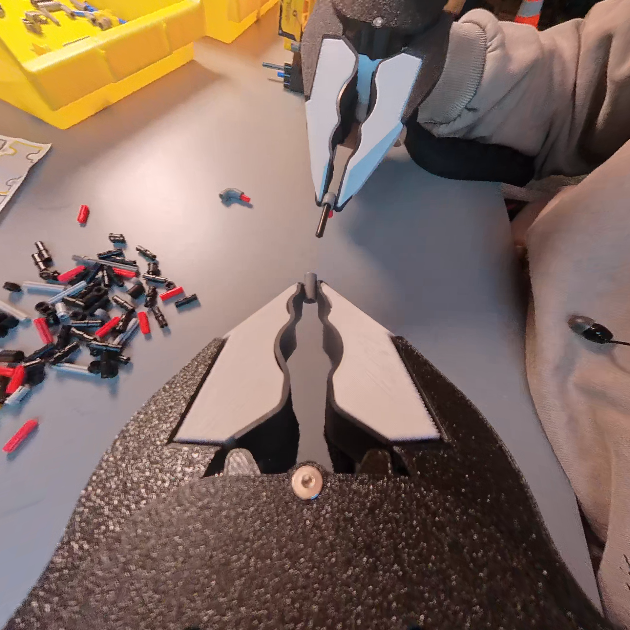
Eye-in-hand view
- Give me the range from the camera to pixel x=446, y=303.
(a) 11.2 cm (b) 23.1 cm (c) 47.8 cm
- b
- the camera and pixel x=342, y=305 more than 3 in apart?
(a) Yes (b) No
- a
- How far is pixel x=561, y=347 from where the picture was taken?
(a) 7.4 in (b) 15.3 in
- a
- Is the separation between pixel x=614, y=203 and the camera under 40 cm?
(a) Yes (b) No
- a
